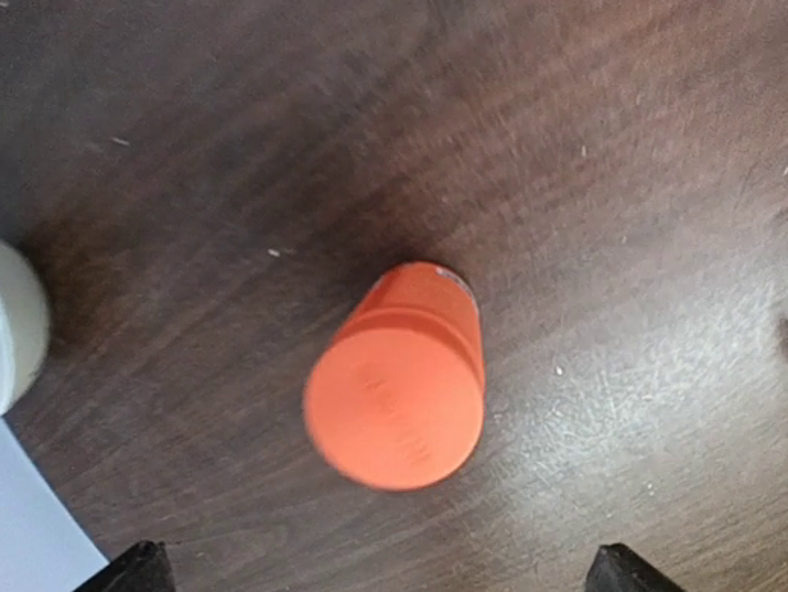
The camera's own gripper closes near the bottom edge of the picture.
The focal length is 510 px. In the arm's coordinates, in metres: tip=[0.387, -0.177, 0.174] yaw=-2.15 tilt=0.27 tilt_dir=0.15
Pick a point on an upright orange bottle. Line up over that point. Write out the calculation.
Upright orange bottle: at (396, 382)
Where the gripper would land: (416, 453)
Gap right in the picture ≈ -0.007 m
Gap up in the picture ≈ 0.023 m
Picture right, in the arm's axes = (cos(yaw), sin(yaw)) = (cos(-2.15), sin(-2.15)) = (-0.547, -0.837)
Picture up, in the arm's axes = (-sin(yaw), cos(yaw)) = (0.837, -0.547)
Move = gap right × picture right + gap up × picture up = -0.007 × (-0.547, -0.837) + 0.023 × (0.837, -0.547) = (0.023, -0.007) m
New position = tip + move = (0.387, -0.177) + (0.023, -0.007) = (0.410, -0.184) m
Length of the move = √(0.023² + (-0.007)²) = 0.024 m
Lined up before moving (within 0.02 m)? 0.024 ≥ 0.02, so no
